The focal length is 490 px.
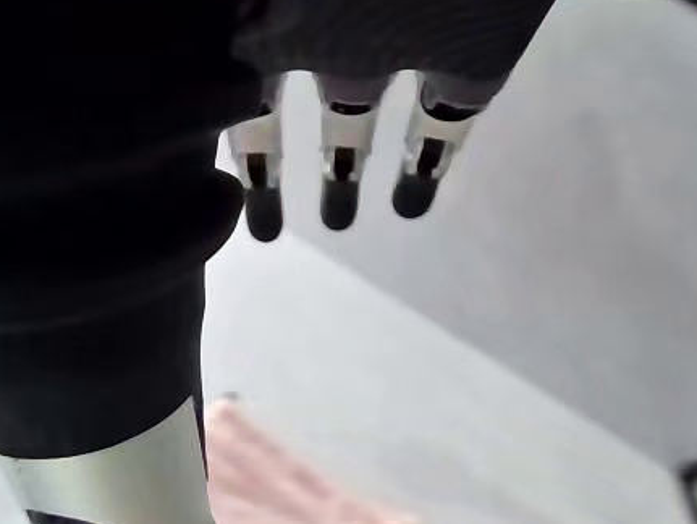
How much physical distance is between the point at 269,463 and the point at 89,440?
25.48 inches

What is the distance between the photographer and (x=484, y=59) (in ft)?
0.238

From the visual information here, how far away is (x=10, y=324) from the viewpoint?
2.34 inches

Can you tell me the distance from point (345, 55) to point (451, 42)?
0.57 inches

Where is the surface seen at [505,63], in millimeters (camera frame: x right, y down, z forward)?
(24, -30, 77)

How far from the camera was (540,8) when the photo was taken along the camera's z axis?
0.223ft

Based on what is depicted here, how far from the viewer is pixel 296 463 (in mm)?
726

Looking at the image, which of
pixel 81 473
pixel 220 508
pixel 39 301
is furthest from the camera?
pixel 220 508

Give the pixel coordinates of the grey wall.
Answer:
[616,223]

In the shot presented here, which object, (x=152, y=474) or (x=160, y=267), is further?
(x=152, y=474)

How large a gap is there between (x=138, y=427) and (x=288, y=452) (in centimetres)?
67.0

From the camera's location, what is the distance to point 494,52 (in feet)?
0.237

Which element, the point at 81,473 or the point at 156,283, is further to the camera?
the point at 81,473

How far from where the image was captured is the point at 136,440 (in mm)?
122

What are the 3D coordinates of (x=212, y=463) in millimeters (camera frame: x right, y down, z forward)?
(-193, 285, 671)

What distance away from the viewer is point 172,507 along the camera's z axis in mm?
143

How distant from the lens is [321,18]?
0.203ft

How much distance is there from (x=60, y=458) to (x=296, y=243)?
3.743 feet
